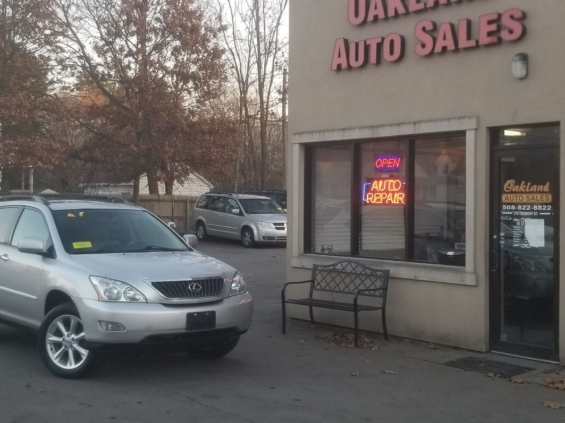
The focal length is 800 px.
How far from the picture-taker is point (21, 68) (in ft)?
90.4

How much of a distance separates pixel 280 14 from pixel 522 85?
90.1 feet

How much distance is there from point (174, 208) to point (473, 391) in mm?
26029

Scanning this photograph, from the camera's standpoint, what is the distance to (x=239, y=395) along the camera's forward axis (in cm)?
721

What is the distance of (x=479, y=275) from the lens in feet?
29.9

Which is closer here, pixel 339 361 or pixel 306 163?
pixel 339 361

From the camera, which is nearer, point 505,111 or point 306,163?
point 505,111

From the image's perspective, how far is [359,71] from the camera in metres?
10.6

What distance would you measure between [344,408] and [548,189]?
11.6 ft

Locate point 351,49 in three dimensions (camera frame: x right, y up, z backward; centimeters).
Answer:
(91, 215, -1061)

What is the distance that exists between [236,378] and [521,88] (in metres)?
4.34

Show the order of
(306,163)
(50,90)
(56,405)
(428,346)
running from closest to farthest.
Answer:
(56,405) → (428,346) → (306,163) → (50,90)

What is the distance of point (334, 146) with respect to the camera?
11137 millimetres

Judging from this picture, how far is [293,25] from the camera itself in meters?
11.5

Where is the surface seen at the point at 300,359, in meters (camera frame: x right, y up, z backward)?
(0.20, -1.64, -8.95)

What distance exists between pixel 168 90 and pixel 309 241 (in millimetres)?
18501

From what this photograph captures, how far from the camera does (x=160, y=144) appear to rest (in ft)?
93.4

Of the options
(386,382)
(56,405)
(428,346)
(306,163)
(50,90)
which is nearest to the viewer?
(56,405)

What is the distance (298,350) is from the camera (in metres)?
9.47

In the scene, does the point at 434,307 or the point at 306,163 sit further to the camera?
the point at 306,163

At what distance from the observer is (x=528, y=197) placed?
29.3 feet

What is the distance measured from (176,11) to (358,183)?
19.7 meters

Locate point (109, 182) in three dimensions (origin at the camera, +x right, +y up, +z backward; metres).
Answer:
(-8.30, 1.40, -38.13)
